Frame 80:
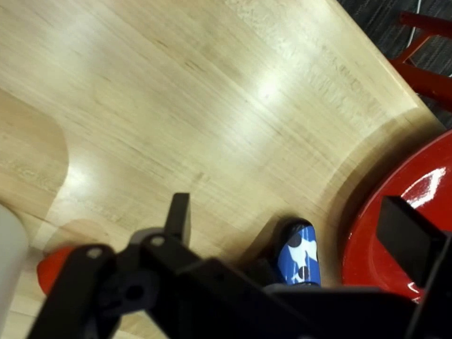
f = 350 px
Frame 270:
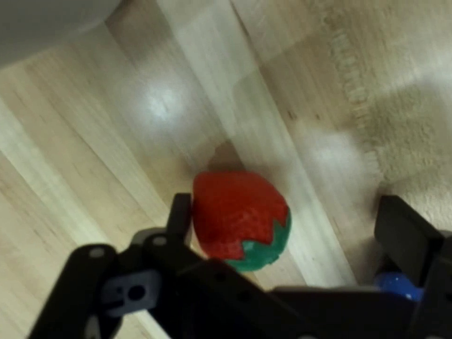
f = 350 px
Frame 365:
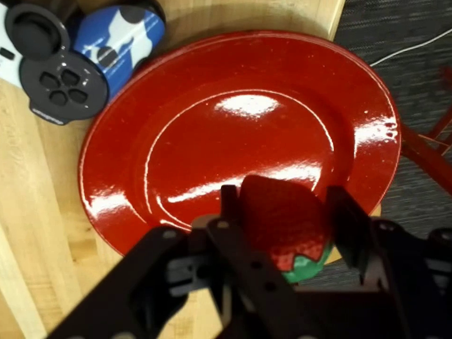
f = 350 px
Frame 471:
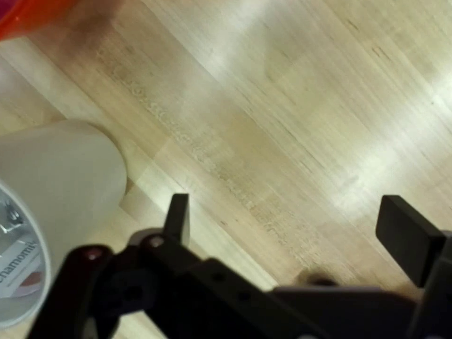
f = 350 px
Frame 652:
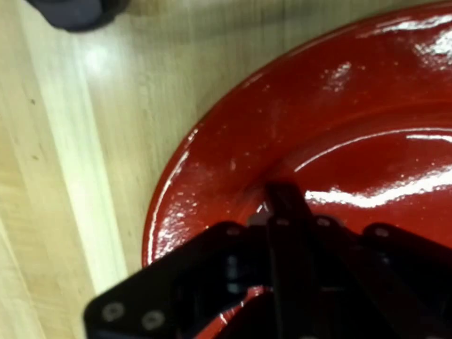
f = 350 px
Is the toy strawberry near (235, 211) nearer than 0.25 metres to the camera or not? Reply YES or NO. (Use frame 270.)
YES.
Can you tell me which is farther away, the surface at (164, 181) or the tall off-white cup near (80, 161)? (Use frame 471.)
The surface at (164, 181).
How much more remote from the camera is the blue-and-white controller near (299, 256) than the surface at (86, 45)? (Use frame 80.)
About 0.076 metres.
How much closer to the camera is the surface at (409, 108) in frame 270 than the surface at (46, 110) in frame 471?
0.130 metres.
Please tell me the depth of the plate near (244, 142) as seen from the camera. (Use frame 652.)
About 0.155 metres.
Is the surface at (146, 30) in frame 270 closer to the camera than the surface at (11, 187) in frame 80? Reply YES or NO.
YES.
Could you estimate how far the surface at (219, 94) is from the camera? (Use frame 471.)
About 0.246 metres.
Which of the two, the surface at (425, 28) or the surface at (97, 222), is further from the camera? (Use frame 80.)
The surface at (425, 28).
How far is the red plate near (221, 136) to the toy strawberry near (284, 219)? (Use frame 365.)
About 0.135 metres.
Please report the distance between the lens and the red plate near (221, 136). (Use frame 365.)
About 0.269 metres.
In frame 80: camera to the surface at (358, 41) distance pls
About 0.254 metres.
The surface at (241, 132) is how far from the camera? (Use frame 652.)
About 0.154 metres.
